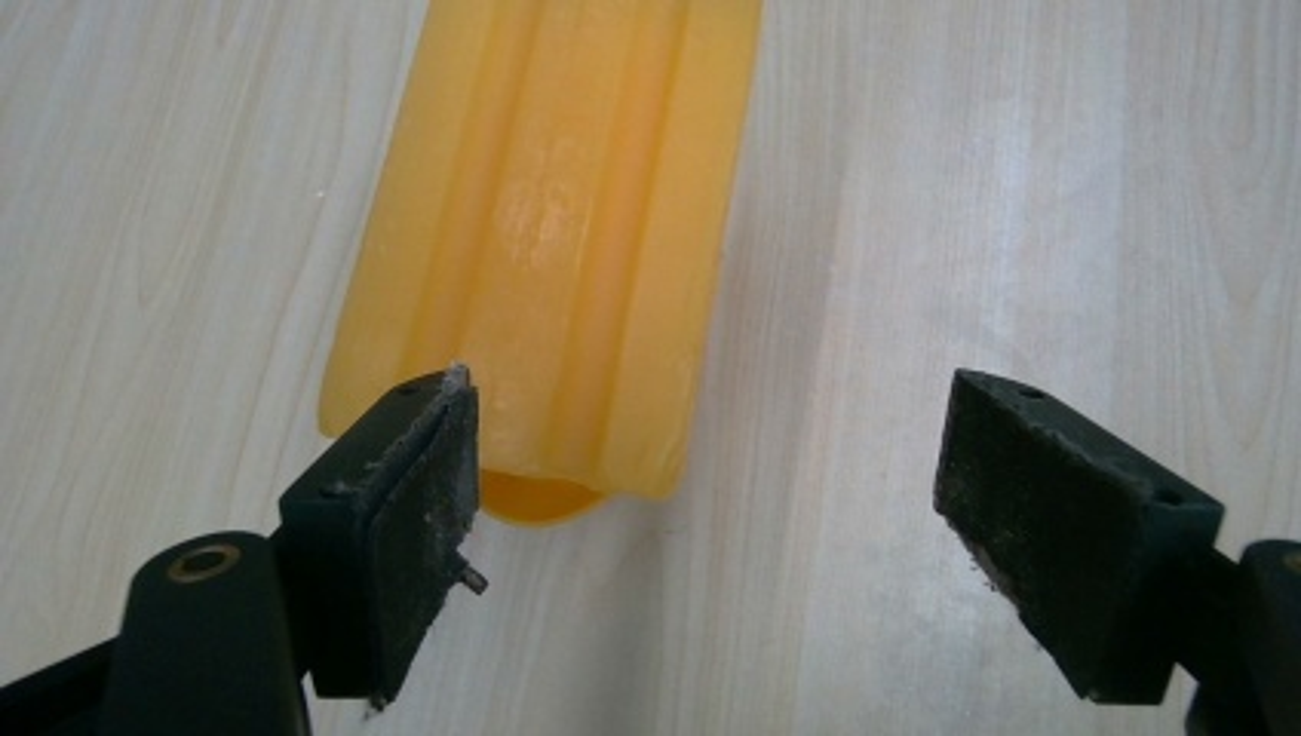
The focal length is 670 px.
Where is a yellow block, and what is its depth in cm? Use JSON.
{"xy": [535, 271], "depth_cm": 12.7}
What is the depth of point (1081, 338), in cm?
20.1
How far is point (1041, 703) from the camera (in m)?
0.184
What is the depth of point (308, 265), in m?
0.224
